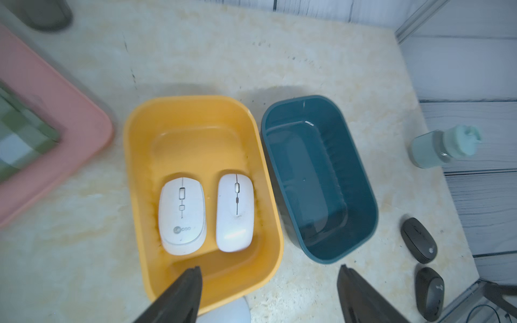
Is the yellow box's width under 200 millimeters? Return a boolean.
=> True
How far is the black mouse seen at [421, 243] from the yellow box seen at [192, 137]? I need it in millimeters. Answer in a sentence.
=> The direct distance between the black mouse seen at [421, 243] and the yellow box seen at [192, 137] works out to 498 millimeters.
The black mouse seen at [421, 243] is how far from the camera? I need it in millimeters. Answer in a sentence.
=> In this image, the depth of the black mouse seen at [421, 243] is roughly 386 millimeters.
